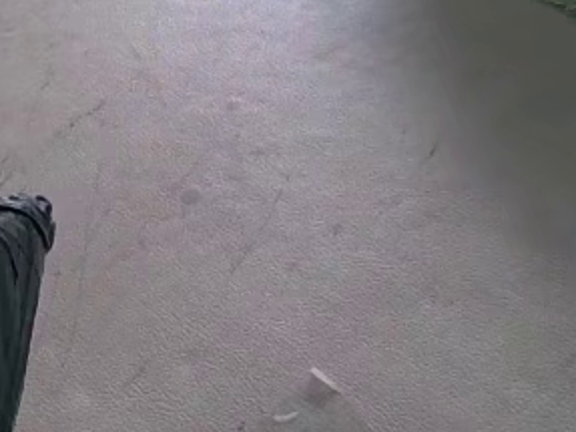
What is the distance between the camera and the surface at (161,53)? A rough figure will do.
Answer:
17 cm
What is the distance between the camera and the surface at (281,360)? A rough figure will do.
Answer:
12 cm
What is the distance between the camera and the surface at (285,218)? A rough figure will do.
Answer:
14 cm
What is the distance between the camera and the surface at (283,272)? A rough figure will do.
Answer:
13 cm
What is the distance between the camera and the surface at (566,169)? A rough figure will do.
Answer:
15 cm
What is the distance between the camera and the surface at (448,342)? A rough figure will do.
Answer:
12 cm
